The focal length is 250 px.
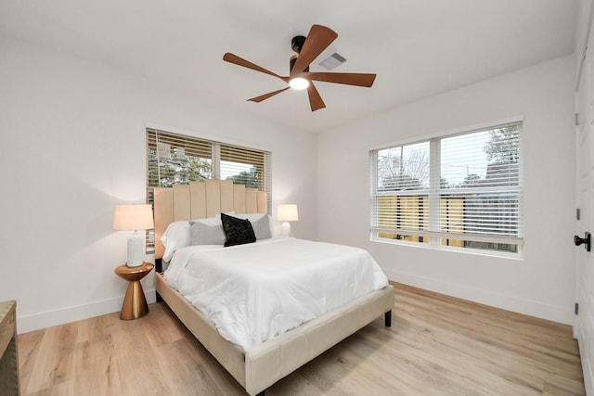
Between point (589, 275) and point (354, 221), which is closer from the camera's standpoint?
point (589, 275)

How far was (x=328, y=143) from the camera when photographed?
4.74 m

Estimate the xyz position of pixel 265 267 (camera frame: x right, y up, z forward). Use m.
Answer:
(-0.23, -0.50, 1.83)

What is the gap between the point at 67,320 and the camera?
8.03 feet

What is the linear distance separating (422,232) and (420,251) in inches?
10.5

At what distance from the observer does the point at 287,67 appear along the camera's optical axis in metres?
2.65

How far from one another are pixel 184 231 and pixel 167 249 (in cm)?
25

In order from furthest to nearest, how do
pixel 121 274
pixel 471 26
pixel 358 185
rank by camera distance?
pixel 358 185
pixel 121 274
pixel 471 26

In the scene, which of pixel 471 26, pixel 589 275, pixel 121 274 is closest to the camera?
pixel 589 275

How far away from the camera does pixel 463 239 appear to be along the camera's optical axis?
3098mm

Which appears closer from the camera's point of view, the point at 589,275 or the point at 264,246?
the point at 589,275

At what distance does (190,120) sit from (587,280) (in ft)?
12.9

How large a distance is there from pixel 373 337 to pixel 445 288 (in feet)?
5.09

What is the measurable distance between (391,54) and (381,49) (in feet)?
0.44

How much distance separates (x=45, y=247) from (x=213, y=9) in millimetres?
2604

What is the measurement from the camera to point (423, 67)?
8.66ft

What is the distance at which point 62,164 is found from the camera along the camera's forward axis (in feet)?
8.05

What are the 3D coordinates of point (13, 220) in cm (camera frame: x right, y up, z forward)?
(-252, -20, 224)

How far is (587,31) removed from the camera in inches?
61.9

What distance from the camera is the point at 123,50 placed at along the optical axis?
2.40 m

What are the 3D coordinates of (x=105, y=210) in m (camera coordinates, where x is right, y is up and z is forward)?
(-2.02, -0.13, 2.66)

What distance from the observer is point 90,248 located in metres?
2.58
